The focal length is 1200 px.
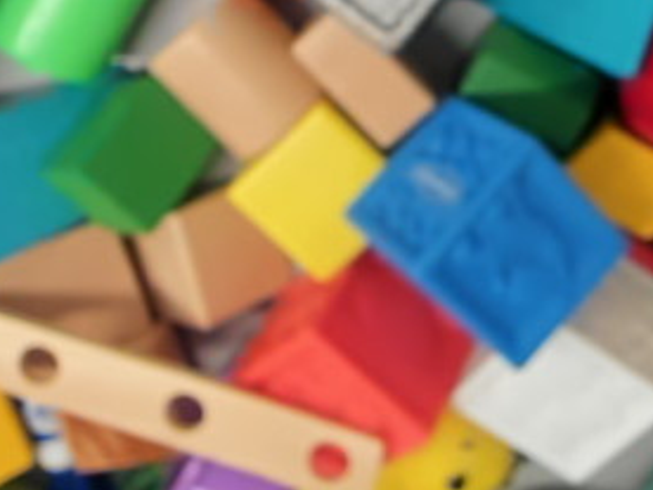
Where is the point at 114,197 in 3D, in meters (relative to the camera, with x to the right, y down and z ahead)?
(-0.066, -0.015, 0.388)

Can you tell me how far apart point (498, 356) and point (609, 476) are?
0.431 feet

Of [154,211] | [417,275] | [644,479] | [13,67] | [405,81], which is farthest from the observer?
[644,479]

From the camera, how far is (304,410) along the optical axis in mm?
399

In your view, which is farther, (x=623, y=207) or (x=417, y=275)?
(x=623, y=207)

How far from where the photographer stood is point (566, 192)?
1.141ft

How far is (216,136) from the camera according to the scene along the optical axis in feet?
1.326

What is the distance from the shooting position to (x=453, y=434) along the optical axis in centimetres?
42.5

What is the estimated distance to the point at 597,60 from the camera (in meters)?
0.354

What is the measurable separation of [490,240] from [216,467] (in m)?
0.135

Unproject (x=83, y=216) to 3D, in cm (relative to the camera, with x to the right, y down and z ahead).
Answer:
(-8.2, -1.0, 42.1)

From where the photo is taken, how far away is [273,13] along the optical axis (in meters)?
0.394

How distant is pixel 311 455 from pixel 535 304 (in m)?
0.096

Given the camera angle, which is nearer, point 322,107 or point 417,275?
point 417,275

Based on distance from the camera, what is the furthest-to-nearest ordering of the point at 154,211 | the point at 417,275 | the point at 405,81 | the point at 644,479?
the point at 644,479 > the point at 154,211 > the point at 405,81 > the point at 417,275

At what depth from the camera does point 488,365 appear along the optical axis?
15.47 inches

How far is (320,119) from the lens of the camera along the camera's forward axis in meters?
0.379

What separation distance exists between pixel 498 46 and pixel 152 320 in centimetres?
16.4

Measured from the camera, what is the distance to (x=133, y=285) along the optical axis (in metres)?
0.433

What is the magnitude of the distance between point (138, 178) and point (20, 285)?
0.060 m

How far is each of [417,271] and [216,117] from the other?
96 millimetres

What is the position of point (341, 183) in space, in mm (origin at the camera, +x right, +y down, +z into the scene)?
(5, -20, 387)

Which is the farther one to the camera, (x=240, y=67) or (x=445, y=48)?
(x=445, y=48)
